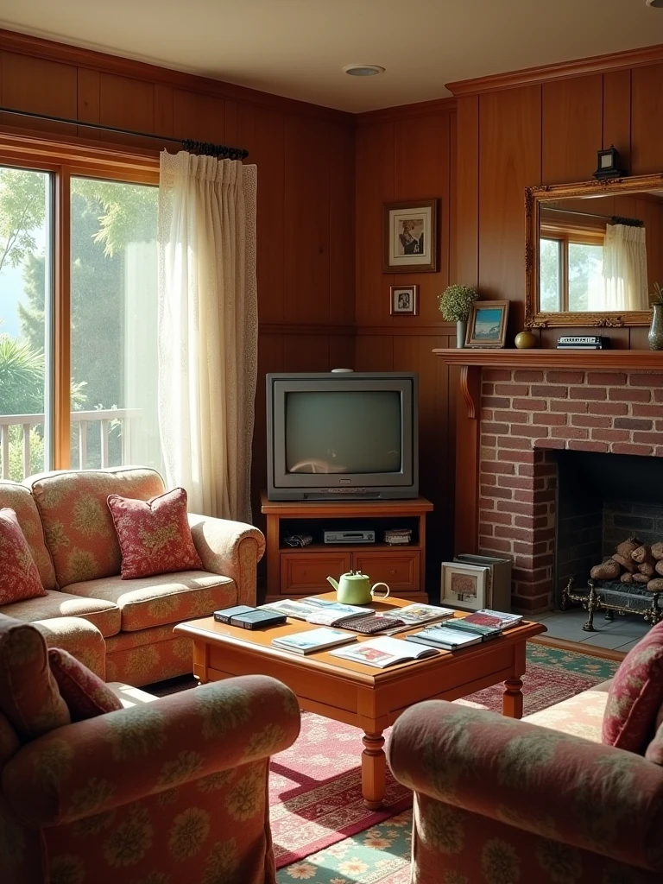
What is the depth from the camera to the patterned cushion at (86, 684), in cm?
223.8
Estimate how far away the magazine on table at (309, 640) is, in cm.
326.6
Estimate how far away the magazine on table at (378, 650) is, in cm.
315.2
